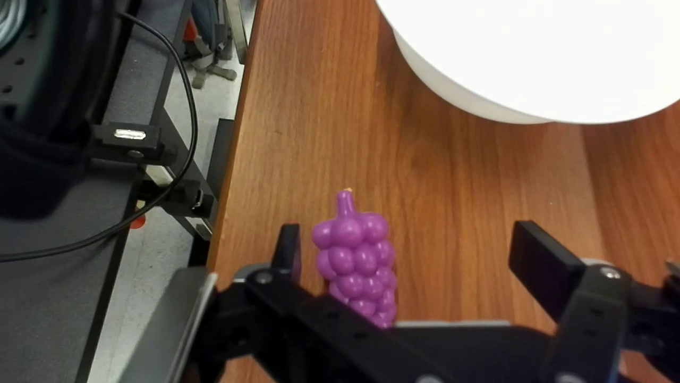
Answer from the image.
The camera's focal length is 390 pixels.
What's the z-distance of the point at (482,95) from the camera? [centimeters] 19.1 cm or so.
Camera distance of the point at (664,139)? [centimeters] Estimated at 28.4 cm.
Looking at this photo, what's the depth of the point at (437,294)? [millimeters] 226 mm.
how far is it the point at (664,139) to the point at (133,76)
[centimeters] Looks like 40.1 cm.
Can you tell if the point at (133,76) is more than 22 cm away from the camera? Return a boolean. true
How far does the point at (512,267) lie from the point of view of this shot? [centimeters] Its depth is about 16.1 cm.
